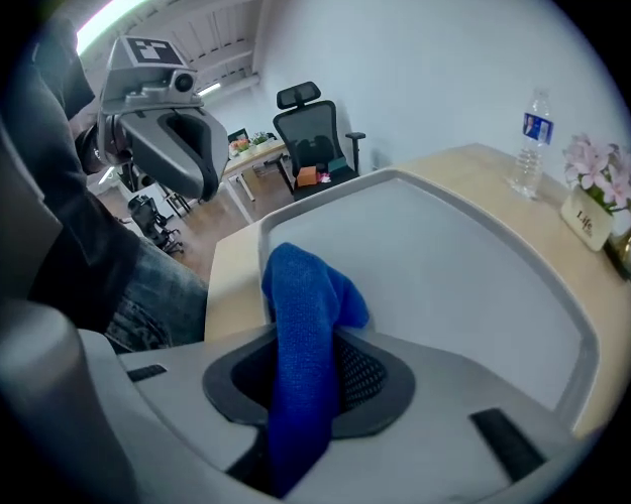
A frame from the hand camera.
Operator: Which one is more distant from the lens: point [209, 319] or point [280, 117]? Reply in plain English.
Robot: Comparing how far point [209, 319] and point [280, 117] are from the camera, the farther is point [280, 117].
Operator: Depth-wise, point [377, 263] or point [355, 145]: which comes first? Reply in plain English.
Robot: Of point [377, 263] and point [355, 145], the lower depth value goes to point [377, 263].
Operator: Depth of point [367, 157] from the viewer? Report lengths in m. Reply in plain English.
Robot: The photo places point [367, 157] at a depth of 1.137 m.
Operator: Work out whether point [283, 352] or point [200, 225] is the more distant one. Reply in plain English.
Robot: When point [283, 352] and point [200, 225] are compared by camera distance, the farther is point [200, 225].
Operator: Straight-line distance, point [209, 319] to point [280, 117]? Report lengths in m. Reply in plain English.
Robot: A straight line from point [209, 319] to point [280, 117] would be 1.449 m long.
